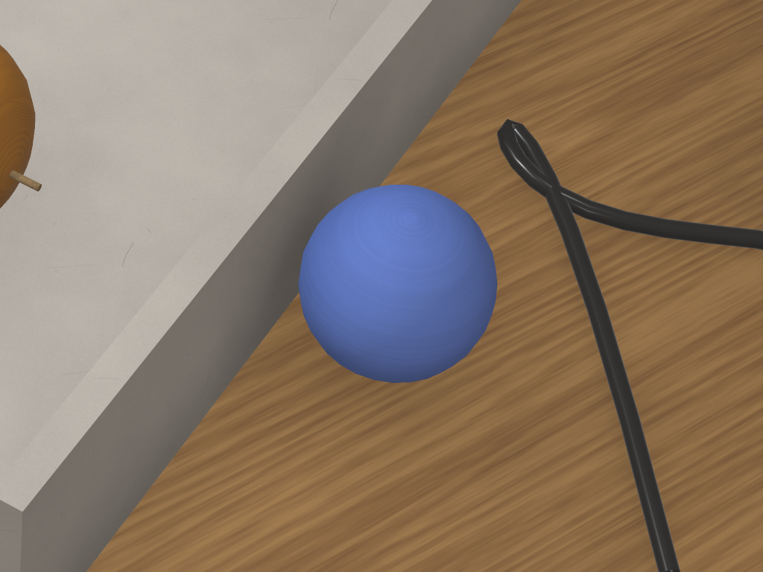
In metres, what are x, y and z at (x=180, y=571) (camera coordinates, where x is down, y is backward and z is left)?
(0.083, -0.722, 0.059)

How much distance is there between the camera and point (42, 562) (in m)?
0.674

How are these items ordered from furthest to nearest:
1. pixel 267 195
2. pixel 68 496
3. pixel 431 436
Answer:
pixel 431 436 > pixel 267 195 > pixel 68 496

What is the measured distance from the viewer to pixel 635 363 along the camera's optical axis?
79.6 cm

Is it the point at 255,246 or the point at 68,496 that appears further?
the point at 255,246

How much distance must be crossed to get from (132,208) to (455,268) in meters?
0.125

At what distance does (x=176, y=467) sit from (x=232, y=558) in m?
0.036

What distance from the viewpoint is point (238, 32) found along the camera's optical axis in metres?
0.864

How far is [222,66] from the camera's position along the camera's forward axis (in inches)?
33.56

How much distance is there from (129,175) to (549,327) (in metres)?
0.147

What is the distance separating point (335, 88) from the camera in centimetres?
75.2

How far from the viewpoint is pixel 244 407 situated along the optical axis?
30.06 inches

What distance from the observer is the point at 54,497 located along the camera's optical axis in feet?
2.158

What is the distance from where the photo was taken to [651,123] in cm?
86.7

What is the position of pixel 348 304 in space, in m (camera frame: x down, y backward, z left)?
(0.006, -0.737, 0.010)

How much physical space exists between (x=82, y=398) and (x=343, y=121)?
137mm

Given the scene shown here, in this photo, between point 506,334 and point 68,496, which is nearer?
point 68,496
